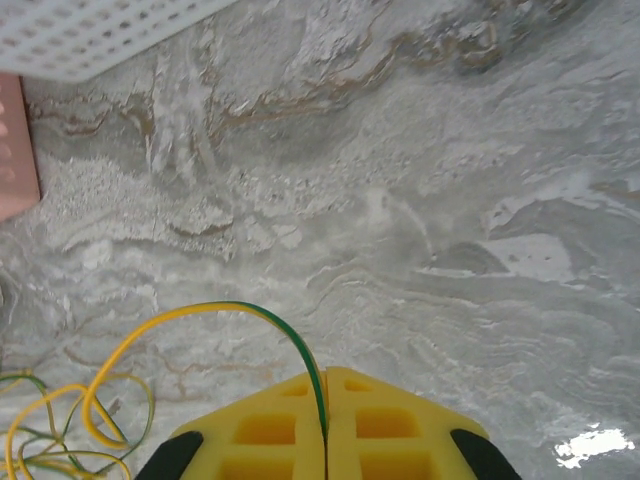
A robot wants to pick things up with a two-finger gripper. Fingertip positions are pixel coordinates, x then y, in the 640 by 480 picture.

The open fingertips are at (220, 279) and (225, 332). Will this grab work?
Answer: Yes

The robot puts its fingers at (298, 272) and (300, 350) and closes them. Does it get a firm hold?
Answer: No

